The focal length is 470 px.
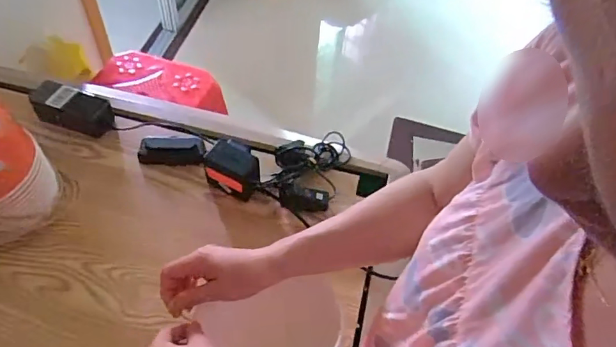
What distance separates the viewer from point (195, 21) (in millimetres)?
2370

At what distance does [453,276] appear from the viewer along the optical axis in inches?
13.68

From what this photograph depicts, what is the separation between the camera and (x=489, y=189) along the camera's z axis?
1.119 feet

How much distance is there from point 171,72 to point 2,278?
0.655m

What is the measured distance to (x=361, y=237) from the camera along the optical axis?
500 millimetres

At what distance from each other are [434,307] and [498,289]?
2.67 inches

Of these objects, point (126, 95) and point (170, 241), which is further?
point (126, 95)

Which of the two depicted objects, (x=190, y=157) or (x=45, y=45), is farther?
(x=45, y=45)

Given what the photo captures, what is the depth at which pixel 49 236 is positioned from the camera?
679mm

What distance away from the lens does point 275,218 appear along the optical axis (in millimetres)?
709

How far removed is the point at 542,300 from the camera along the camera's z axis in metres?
0.268

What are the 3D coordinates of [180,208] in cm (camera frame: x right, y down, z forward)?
(-20.2, 5.5, 74.2)

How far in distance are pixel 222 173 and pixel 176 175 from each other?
0.094 m

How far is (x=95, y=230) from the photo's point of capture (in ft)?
2.287

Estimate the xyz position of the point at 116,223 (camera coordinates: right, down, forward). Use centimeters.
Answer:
(-29.1, 7.6, 71.3)

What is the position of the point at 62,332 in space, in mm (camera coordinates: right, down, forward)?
(-317, 205, 606)

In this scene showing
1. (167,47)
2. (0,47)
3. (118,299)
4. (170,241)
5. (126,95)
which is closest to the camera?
(118,299)

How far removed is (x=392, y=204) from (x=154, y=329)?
35.5 centimetres

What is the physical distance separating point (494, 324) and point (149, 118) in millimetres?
700

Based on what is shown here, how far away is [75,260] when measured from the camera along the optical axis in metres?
0.661

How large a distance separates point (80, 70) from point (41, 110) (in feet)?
1.858

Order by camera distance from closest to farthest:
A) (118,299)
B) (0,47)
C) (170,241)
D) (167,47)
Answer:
(118,299) < (170,241) < (0,47) < (167,47)

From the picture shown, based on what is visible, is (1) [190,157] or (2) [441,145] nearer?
(1) [190,157]
